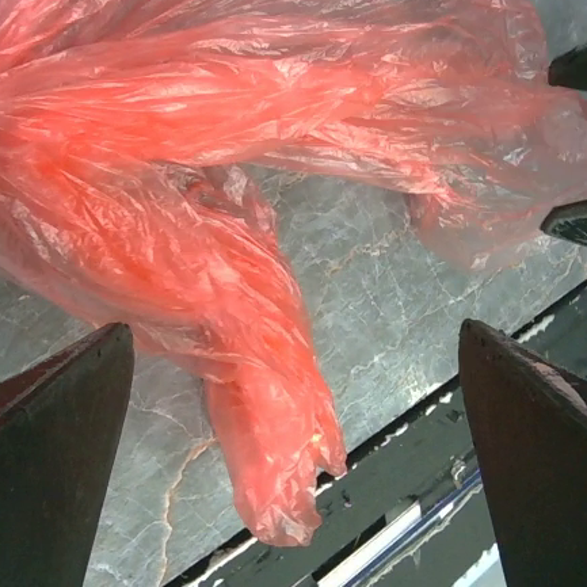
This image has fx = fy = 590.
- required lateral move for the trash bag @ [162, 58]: left
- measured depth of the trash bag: 18.9 cm
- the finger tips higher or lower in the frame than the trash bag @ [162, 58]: lower
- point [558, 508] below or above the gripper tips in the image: below
